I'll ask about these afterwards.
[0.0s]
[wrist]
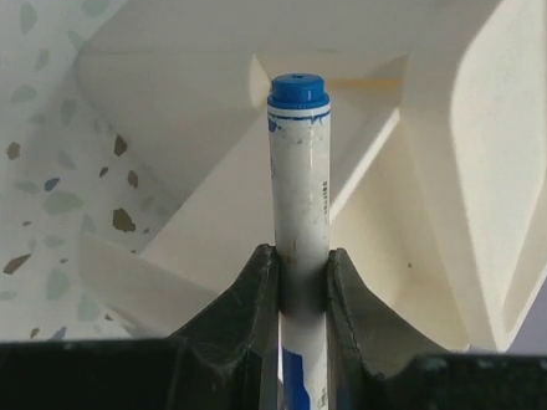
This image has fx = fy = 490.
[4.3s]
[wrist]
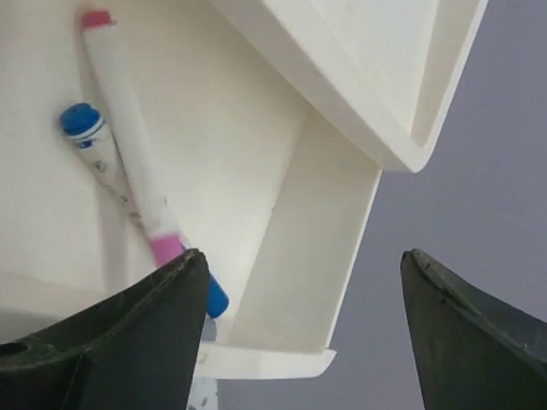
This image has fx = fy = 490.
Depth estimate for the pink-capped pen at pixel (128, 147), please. About 0.217 m
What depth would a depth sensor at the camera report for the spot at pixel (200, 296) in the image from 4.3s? About 0.141 m
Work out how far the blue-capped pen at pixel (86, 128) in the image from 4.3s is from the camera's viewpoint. About 0.194 m
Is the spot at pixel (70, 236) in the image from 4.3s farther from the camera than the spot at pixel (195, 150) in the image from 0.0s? No
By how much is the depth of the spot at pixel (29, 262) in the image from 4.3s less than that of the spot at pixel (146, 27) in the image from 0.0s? 0.102 m
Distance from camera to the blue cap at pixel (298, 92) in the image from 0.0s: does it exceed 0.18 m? No
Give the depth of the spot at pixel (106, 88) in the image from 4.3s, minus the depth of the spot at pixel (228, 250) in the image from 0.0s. 0.032 m
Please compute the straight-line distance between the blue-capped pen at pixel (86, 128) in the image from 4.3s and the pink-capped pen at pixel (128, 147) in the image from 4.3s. About 0.025 m
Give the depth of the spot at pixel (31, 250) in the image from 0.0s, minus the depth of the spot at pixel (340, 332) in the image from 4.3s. -0.171 m
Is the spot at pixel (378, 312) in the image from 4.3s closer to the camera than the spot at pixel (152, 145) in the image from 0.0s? No
